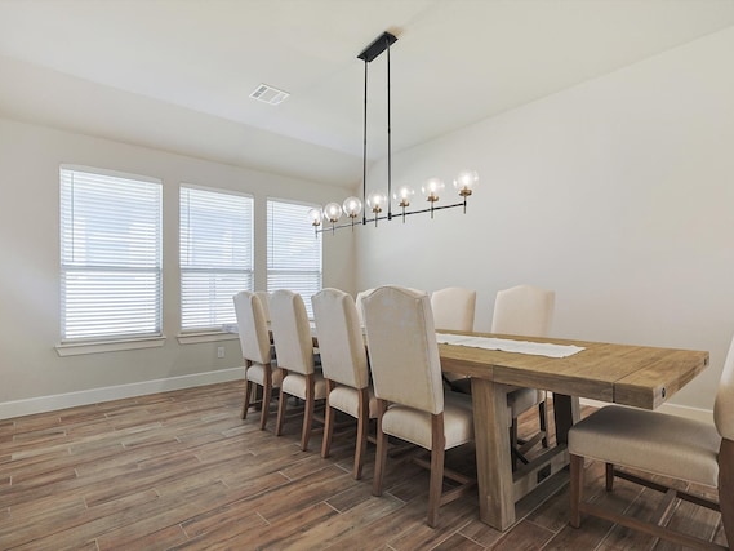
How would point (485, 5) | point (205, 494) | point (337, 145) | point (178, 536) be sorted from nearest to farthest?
point (178, 536)
point (205, 494)
point (485, 5)
point (337, 145)

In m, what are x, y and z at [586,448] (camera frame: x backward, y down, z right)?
(-1.77, 0.75, 0.96)

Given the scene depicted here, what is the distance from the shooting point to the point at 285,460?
264cm

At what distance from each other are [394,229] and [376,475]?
12.3 feet

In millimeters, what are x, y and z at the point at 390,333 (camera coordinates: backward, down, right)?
(-2031, 292, 116)

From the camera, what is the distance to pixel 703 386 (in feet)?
10.3

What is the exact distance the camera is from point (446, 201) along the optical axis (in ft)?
15.8

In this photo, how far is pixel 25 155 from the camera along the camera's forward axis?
3.64 metres

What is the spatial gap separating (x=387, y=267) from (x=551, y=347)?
11.1 feet

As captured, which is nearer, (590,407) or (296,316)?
(296,316)

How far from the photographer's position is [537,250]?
4.04 metres

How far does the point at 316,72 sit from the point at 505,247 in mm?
2518

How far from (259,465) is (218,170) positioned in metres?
3.55

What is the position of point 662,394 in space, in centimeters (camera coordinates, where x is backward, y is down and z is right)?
(-146, 43, 106)

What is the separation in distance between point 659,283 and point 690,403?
0.97 metres

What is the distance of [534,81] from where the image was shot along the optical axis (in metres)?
3.70

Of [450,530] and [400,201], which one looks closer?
[450,530]

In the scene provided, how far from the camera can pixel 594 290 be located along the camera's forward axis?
366 centimetres

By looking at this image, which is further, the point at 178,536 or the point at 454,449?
the point at 454,449

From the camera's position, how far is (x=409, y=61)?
131 inches

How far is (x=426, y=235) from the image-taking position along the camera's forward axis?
16.6 feet

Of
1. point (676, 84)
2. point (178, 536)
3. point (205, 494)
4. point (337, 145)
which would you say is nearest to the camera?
point (178, 536)

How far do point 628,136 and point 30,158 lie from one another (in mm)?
5324
